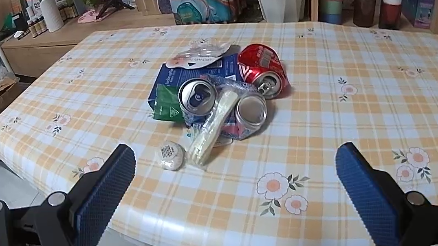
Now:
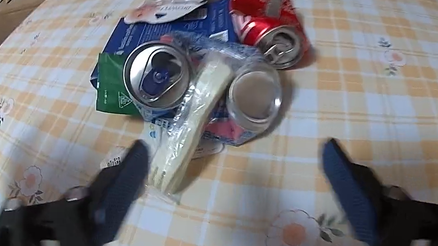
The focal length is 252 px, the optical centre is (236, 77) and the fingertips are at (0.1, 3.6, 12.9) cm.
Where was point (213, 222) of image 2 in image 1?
[226, 180]
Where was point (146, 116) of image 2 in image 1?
[188, 121]
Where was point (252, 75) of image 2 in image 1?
[250, 98]
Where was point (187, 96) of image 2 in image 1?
[213, 108]
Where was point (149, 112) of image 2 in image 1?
[192, 117]
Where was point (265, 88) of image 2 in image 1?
[257, 106]
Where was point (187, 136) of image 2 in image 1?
[213, 131]
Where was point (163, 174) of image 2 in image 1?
[198, 152]
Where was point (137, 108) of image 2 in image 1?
[183, 117]
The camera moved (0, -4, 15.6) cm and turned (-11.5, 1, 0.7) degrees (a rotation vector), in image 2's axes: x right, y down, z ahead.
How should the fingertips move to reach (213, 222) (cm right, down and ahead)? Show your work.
In image 1: (226, 180)
Lens distortion: too large to triangulate
Depth: about 16.2 cm
Right of the camera: about -1.7 cm
Down from the camera: about 10.7 cm
Offset = (right, down, depth) - fingertips = (-1.7, 10.7, 16.2) - (0.1, 3.6, 12.9) = (-1.8, 7.1, 3.3) cm
Would the fingertips close on that exact spot? no
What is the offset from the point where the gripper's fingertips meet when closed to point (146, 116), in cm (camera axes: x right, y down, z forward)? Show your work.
In image 1: (188, 121)
Lens distortion: small
Corrected for the turn = (188, 121) rotated by (11.5, -1, -0.7) degrees = (184, 71)
Shift in y = 71 - 116 = -45 px
Pixels from centre = 71 - 77 = -6 px
Depth = (focal length * move down - pixels from centre * move ahead) / shift = (252 * (-4) - (-6) * 15.6) / (-45) = (-1008 - (-93.6)) / (-45) = -914.4 / (-45) = 20.3 cm
Right of the camera: about -7.8 cm
Down from the camera: about 3.4 cm
Offset = (right, down, depth) - fingertips = (-7.8, 3.4, 20.3) - (0.1, 3.6, 12.9) = (-7.9, -0.2, 7.4) cm
Would the fingertips close on that exact spot? no
